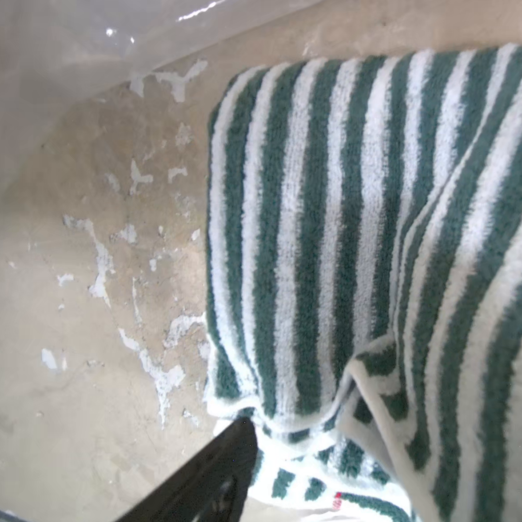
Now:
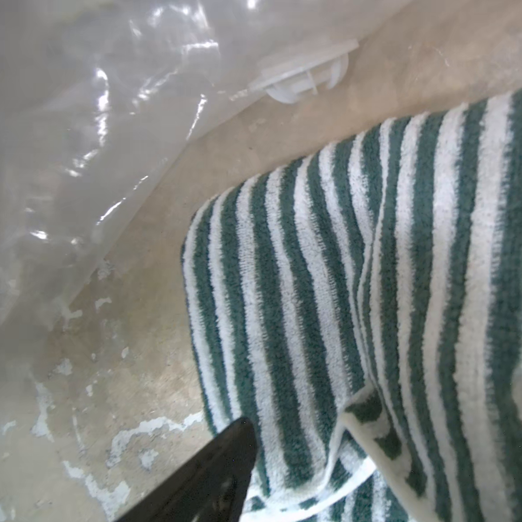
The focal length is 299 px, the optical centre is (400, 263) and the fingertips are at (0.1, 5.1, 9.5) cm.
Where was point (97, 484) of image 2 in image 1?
[152, 361]
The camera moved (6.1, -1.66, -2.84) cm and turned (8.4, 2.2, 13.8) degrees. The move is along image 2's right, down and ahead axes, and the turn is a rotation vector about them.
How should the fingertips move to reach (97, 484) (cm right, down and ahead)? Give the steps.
Match in image 1: (152, 361)
Lens distortion: small
Without the rotation = (152, 361) rotated by (-8.4, -2.2, -13.8) degrees = (151, 483)
Shift in x = 151 - 97 = 54 px
Pixels from centre = 151 - 400 = -249 px
Depth = (focal length * move right - pixels from centre * move ahead) / shift = (299 * 6.1 - (-249) * (-2.84)) / 54 = (1823.9 - 707.16) / 54 = 1116.74 / 54 = 20.7 cm
Right of the camera ~ -21.0 cm
Down from the camera ~ 14.3 cm
From the fingertips = (right, down, depth) - fingertips = (-21.0, 14.3, 20.7) - (0.1, 5.1, 9.5) = (-21.1, 9.2, 11.2) cm
Would the fingertips close on that exact spot? no
